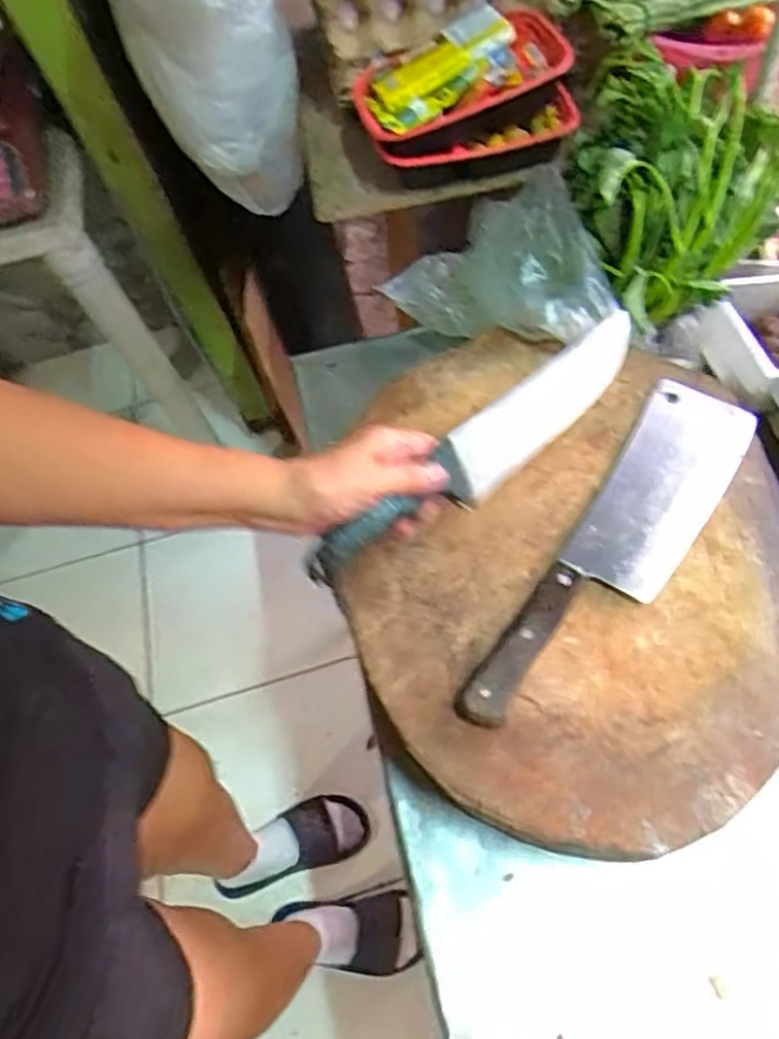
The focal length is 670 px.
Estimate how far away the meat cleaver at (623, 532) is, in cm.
54.7
